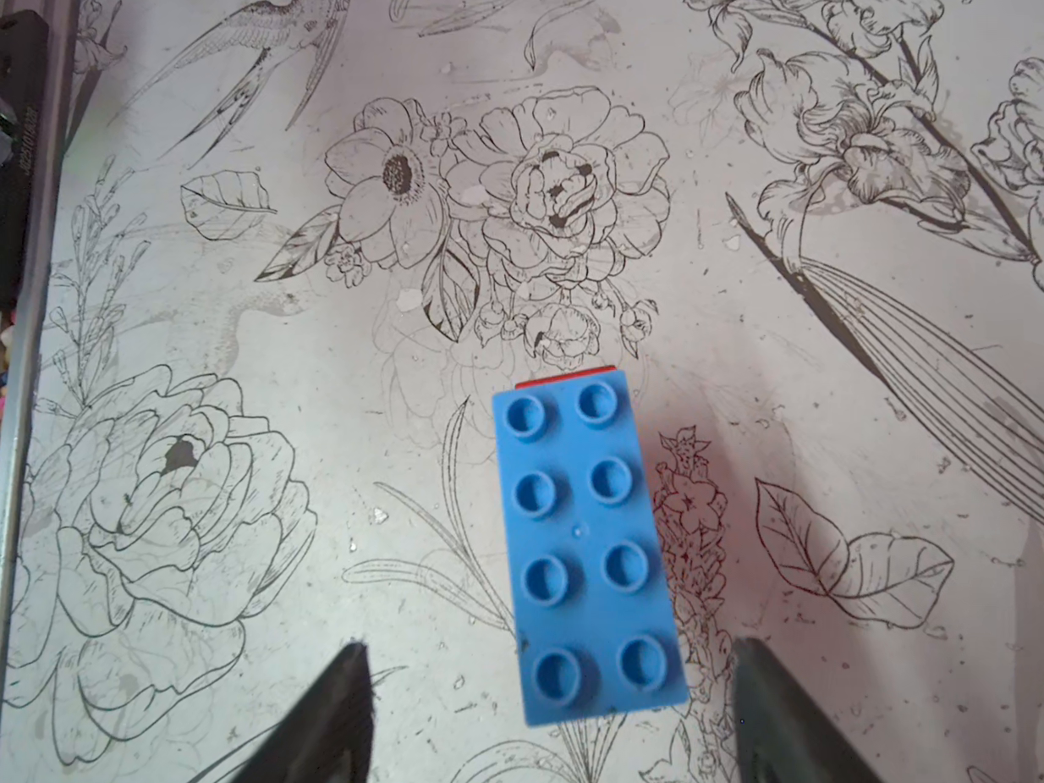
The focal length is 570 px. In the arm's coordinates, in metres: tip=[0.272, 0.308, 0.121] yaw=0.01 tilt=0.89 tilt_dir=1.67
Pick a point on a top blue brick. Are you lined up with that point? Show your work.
Top blue brick: at (600, 654)
Where the gripper would land if it went straight down: (562, 670)
Error right in the image: about 0.007 m
Error up in the image: about 0.003 m
Image right, in the arm's axes = (cos(yaw), sin(yaw)) = (cos(0.01), sin(0.01)) = (1.000, 0.010)
Image up, in the arm's axes = (-sin(yaw), cos(yaw)) = (-0.010, 1.000)
Move = error right * image right + error up * image up = 0.007 * (1.000, 0.010) + 0.003 * (-0.010, 1.000) = (0.007, 0.003) m
Target = tip + move = (0.272, 0.308) + (0.007, 0.003) = (0.279, 0.311) m
Distance to move = sqrt(0.007^2 + 0.003^2) = 0.008 m
Lined up (within 0.02 m)? 0.008 < 0.02, so yes
